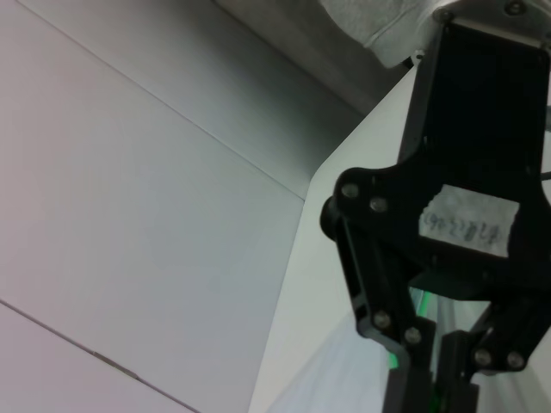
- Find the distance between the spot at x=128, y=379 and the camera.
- The spot at x=128, y=379 sits about 48.5 cm away.
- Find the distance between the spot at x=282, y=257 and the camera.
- The spot at x=282, y=257 sits about 69.1 cm away.
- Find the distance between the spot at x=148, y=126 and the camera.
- The spot at x=148, y=126 sits about 69.1 cm away.
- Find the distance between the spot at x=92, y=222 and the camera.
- The spot at x=92, y=222 sits about 56.3 cm away.
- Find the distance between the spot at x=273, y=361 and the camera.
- The spot at x=273, y=361 sits about 54.3 cm away.
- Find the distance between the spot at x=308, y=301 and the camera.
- The spot at x=308, y=301 sits about 54.6 cm away.
